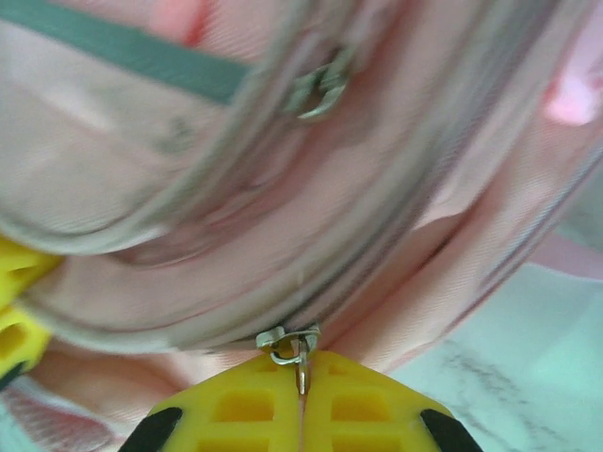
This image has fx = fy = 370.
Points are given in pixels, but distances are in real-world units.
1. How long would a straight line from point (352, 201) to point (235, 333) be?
Around 4.4 centimeters, point to point.
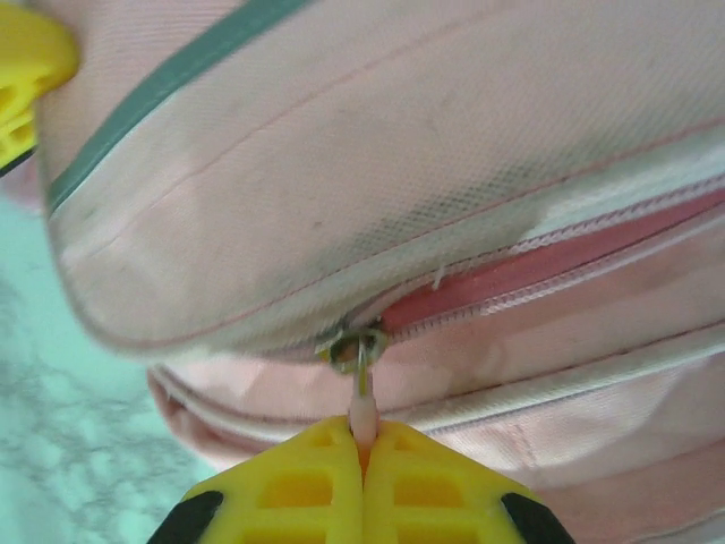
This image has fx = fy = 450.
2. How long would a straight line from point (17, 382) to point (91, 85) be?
Around 28.1 centimeters, point to point.
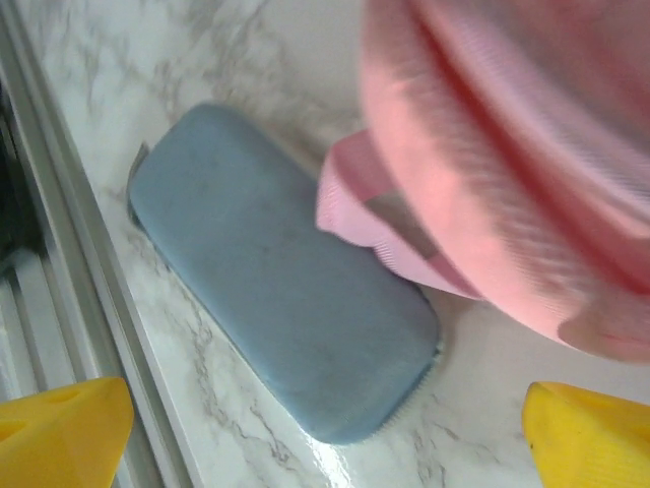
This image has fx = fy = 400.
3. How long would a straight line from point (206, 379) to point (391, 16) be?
Around 18.5 centimeters, point to point.
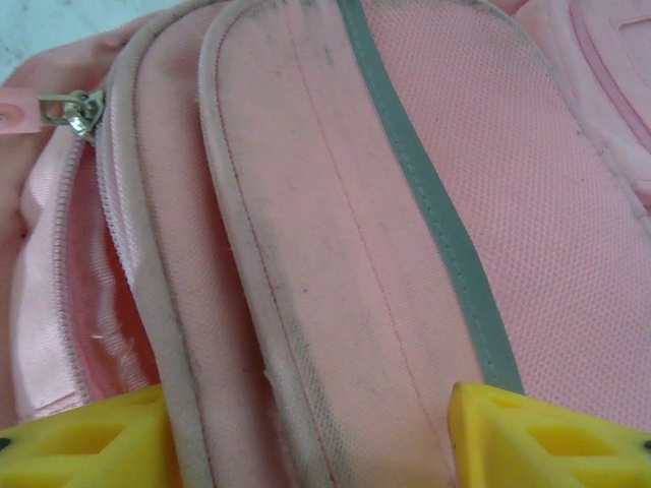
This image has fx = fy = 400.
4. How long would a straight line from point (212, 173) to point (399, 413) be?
Around 6.9 centimeters, point to point.
